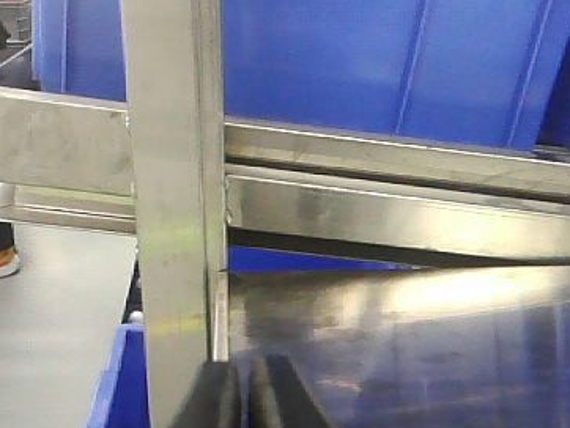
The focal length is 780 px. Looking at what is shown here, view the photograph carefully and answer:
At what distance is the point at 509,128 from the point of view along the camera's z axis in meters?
0.68

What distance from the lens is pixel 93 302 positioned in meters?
2.03

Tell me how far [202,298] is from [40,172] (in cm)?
15.5

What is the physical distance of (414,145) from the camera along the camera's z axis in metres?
0.59

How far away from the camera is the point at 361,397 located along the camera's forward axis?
0.41 m

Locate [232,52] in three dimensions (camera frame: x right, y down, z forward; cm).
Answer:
(-4.3, -13.2, 63.7)

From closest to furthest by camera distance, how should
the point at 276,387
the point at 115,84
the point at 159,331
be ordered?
the point at 276,387, the point at 159,331, the point at 115,84

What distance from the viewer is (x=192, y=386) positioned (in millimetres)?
110

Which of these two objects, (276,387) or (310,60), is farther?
(310,60)

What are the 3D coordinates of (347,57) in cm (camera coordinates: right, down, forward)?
(5.1, -12.9, 64.4)

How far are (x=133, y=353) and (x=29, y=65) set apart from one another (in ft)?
1.38

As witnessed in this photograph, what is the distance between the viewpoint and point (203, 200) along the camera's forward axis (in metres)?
0.53

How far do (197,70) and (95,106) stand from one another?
0.10 metres

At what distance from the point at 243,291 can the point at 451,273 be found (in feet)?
0.50

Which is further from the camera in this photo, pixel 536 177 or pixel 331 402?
pixel 536 177

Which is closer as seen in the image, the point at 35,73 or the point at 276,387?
the point at 276,387

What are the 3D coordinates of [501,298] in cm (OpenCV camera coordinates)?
(14.4, 5.6, 53.1)

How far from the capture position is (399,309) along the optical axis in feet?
1.68

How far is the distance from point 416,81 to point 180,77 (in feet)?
0.79

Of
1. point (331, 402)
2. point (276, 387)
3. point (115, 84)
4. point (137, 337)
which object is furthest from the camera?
point (137, 337)

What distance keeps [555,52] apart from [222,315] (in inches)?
14.11

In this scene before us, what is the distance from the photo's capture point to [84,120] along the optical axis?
558mm

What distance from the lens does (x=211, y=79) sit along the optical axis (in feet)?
1.65
